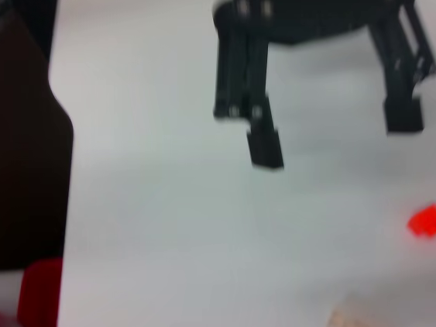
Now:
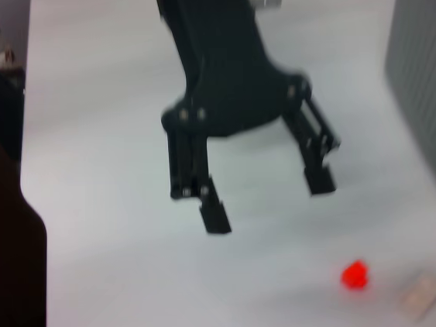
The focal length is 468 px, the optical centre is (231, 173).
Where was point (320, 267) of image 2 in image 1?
[383, 207]
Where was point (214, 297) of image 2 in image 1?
[253, 226]
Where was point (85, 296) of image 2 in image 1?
[110, 207]
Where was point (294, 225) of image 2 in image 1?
[357, 154]
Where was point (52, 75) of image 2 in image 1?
out of view
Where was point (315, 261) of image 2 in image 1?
[378, 199]
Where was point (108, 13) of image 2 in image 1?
out of view
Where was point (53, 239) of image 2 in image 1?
[80, 141]
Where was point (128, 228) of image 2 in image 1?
[164, 137]
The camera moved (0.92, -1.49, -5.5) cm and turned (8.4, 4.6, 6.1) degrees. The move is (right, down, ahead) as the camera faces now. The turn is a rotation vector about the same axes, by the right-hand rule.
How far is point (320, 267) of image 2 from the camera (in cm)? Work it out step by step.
Match in image 1: (383, 207)
Lens distortion: small
Without the rotation = (383, 207) rotated by (-8.4, -4.6, -6.1) degrees = (351, 261)
Disparity in x = 351 − 320 = 31 px
Pixels from centre = 351 − 231 = 120 px
Depth = (focal length × move right − pixels from centre × move ahead) / disparity = (468 × 0.92 − 120 × (-5.5)) / 31 = (430.56 − (-660)) / 31 = 1090.56 / 31 = 35.2 cm
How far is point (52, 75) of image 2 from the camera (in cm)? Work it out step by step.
Match in image 1: out of view, so can't triangulate
Depth ≈ 51.9 cm
